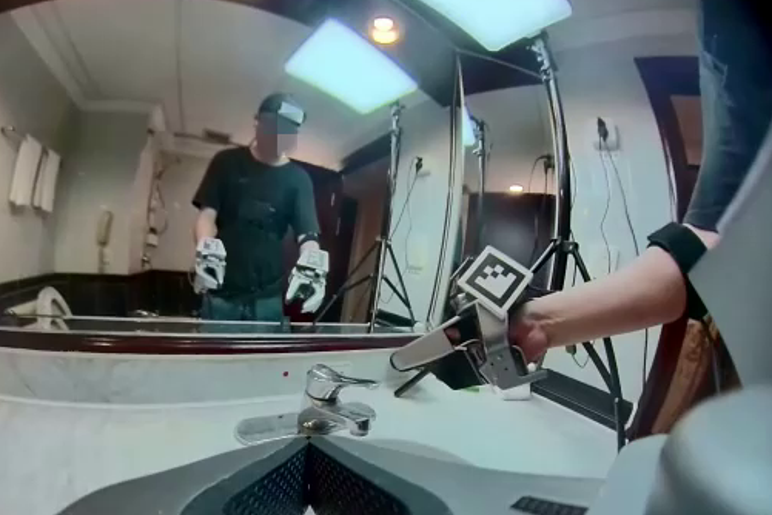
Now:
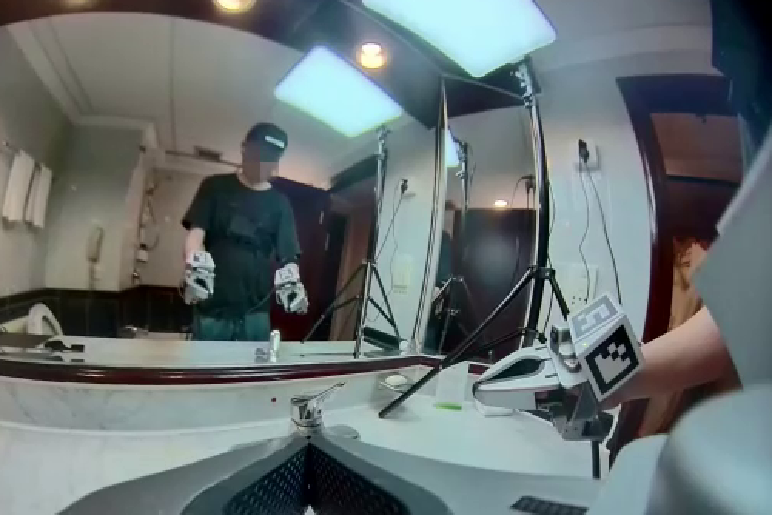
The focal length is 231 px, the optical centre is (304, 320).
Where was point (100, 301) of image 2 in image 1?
[110, 285]
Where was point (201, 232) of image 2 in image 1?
[212, 212]
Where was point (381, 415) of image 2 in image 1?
[397, 394]
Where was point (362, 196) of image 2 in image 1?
[375, 177]
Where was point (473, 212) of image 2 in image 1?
[490, 195]
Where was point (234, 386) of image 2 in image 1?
[244, 357]
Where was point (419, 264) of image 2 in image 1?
[435, 244]
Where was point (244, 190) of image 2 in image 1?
[257, 166]
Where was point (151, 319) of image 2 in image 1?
[162, 305]
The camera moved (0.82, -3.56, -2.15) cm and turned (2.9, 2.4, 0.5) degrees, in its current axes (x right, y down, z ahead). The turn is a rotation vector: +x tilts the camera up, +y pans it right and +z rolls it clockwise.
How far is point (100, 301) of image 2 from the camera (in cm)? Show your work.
Match in image 1: (110, 285)
Lens distortion: too large to triangulate
Depth by eye ≈ 129.3 cm
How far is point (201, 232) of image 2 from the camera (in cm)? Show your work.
Match in image 1: (212, 212)
Lens distortion: too large to triangulate
Depth by eye ≈ 89.2 cm
